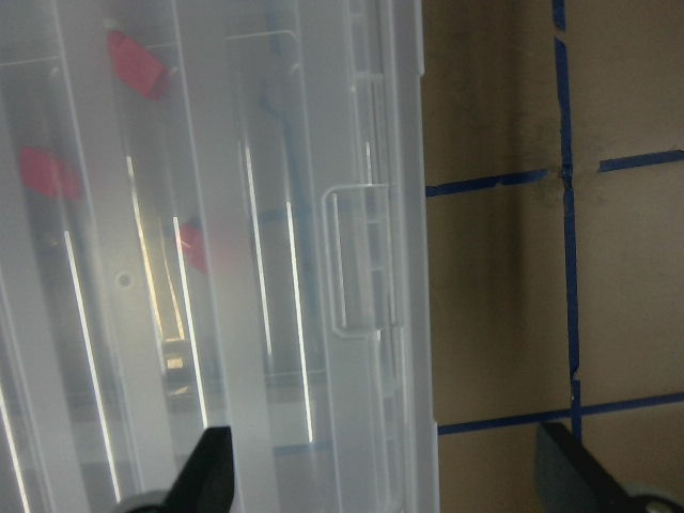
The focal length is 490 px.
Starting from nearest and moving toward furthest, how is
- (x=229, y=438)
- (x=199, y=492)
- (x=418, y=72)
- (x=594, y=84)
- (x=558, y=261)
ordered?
(x=199, y=492), (x=229, y=438), (x=418, y=72), (x=594, y=84), (x=558, y=261)

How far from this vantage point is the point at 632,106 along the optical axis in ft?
1.417

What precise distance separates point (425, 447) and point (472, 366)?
0.210 meters

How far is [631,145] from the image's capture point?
43.9 cm

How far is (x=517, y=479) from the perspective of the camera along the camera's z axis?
20.03 inches

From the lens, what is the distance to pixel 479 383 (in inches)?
19.12

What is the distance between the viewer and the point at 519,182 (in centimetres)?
44.5

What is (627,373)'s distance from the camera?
1.593ft

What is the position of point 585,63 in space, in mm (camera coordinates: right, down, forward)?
(204, -163, 424)

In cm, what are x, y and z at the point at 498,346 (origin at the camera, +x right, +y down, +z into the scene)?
(14.5, 9.1, 47.8)

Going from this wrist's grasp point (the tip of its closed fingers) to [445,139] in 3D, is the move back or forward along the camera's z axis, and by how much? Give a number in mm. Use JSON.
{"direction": "forward", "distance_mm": 277}

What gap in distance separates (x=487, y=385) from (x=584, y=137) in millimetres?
248

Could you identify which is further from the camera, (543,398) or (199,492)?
(543,398)

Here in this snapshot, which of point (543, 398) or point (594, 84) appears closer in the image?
point (594, 84)

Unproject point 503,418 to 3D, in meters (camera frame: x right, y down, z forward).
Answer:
(0.156, 0.166, 0.494)

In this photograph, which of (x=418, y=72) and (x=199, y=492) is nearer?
(x=199, y=492)

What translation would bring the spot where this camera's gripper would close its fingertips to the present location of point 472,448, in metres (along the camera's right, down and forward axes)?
(0.115, 0.138, 0.341)

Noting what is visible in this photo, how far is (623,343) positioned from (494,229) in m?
0.175

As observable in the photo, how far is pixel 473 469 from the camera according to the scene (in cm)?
50.6

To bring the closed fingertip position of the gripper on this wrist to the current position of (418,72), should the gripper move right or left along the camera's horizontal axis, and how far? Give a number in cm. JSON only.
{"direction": "right", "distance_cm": 2.3}

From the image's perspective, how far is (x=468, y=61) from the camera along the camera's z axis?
42.3 cm

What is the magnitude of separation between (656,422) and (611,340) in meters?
0.105

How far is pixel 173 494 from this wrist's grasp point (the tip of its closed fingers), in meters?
0.070

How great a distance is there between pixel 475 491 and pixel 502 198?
0.303m

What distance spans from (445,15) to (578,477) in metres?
0.392

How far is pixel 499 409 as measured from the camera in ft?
1.613

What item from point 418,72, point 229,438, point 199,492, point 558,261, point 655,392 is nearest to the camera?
point 199,492
